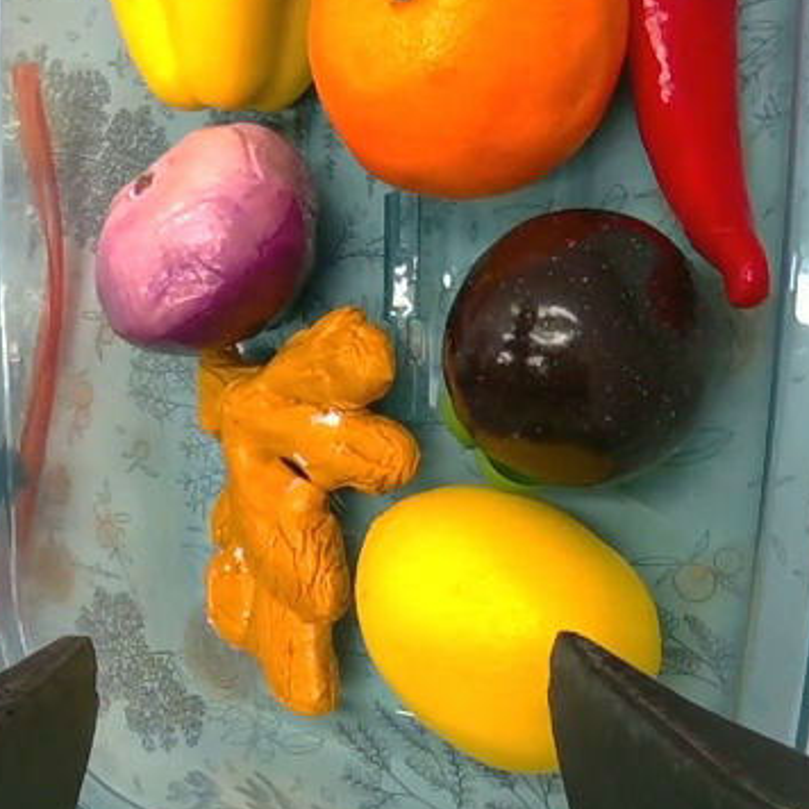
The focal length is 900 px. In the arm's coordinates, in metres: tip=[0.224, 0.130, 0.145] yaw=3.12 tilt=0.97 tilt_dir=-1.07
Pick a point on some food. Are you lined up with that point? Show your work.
Food: at (457, 87)
Going straight down, the gripper lands at: (506, 604)
Error right in the image ≈ -0.007 m
Error up in the image ≈ 0.114 m
Image right, in the arm's axes = (cos(yaw), sin(yaw)) = (cos(3.12), sin(3.12)) = (-1.000, 0.022)
Image up, in the arm's axes = (-sin(yaw), cos(yaw)) = (-0.022, -1.000)
Move = error right * image right + error up * image up = -0.007 * (-1.000, 0.022) + 0.114 * (-0.022, -1.000) = (0.004, -0.114) m
New position = tip + move = (0.224, 0.130) + (0.004, -0.114) = (0.228, 0.016) m
Distance to move = sqrt(0.004^2 + (-0.114)^2) = 0.114 m
Lined up (within 0.02 m)? 0.114 >= 0.02, so no
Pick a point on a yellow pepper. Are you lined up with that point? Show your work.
Yellow pepper: at (210, 46)
Going straight down, the gripper lands at: (506, 604)
Error right in the image ≈ -0.101 m
Error up in the image ≈ 0.157 m
Image right, in the arm's axes = (cos(yaw), sin(yaw)) = (cos(3.12), sin(3.12)) = (-1.000, 0.022)
Image up, in the arm's axes = (-sin(yaw), cos(yaw)) = (-0.022, -1.000)
Move = error right * image right + error up * image up = -0.101 * (-1.000, 0.022) + 0.157 * (-0.022, -1.000) = (0.098, -0.159) m
New position = tip + move = (0.224, 0.130) + (0.098, -0.159) = (0.322, -0.029) m
Distance to move = sqrt(0.098^2 + (-0.159)^2) = 0.187 m
Lined up (within 0.02 m)? 0.187 >= 0.02, so no
